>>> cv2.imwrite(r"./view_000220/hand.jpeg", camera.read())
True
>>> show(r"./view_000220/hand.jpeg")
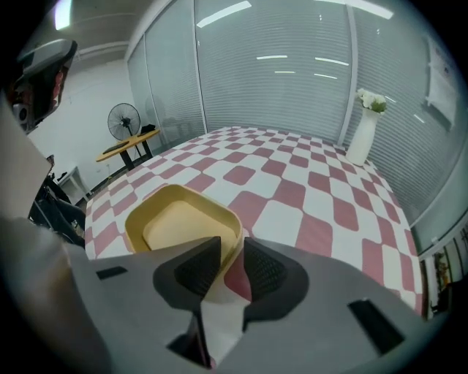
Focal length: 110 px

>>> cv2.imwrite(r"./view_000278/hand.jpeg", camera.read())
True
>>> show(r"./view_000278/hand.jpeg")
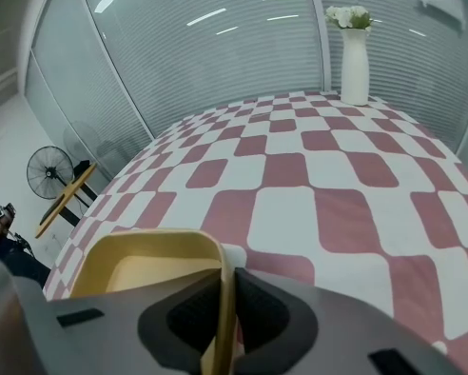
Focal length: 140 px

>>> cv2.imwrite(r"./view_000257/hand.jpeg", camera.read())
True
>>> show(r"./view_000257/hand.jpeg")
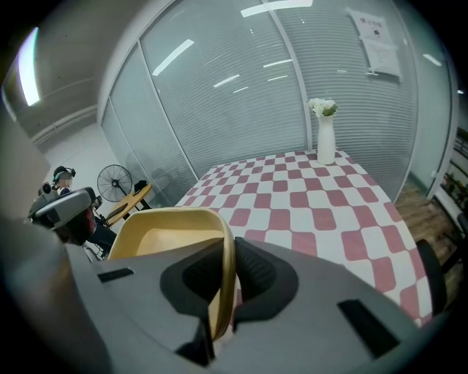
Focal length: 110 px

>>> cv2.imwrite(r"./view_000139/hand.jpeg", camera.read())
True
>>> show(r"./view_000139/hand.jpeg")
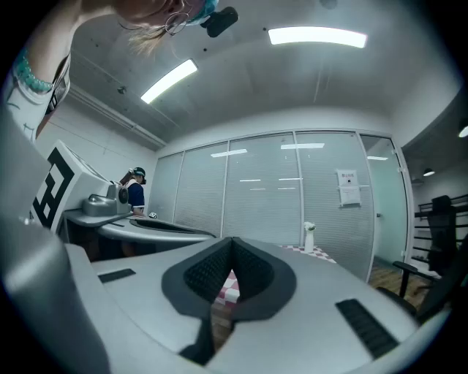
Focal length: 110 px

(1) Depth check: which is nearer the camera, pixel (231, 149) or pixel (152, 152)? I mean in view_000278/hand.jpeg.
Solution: The nearer one is pixel (231, 149).
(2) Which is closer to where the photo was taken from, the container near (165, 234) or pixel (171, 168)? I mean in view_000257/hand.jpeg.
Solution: The container near (165, 234) is the nearer one.
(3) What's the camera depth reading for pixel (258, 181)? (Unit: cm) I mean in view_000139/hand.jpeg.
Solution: Maybe 152.9 centimeters.
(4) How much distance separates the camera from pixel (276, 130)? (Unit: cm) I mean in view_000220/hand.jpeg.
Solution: Roughly 66.0 centimeters.
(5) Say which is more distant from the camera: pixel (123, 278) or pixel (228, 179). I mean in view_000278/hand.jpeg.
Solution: Pixel (228, 179) is the farther one.
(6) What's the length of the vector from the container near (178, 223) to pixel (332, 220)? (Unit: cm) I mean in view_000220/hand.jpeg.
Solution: Around 27.8 centimeters.
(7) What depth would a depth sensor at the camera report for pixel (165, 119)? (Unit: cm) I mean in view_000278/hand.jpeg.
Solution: Its depth is about 82.2 centimeters.
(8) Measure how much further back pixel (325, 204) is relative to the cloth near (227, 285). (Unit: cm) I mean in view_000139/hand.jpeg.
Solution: Depth difference is 64.2 centimeters.
